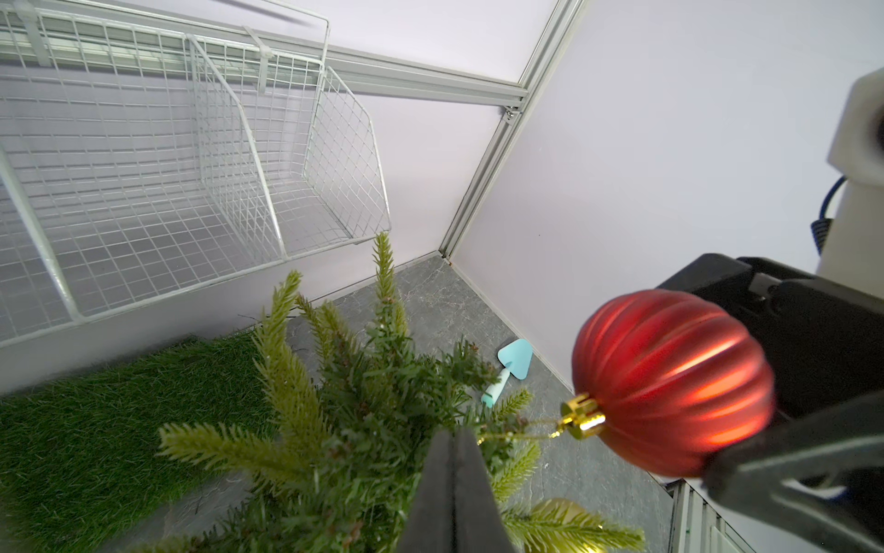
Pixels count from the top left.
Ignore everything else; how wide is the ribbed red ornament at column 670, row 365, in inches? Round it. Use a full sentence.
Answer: Side to side, the width of the ribbed red ornament at column 670, row 365 is about 2 inches.
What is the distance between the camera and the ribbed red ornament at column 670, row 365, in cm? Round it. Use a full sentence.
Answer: The estimated depth of the ribbed red ornament at column 670, row 365 from the camera is 9 centimetres.
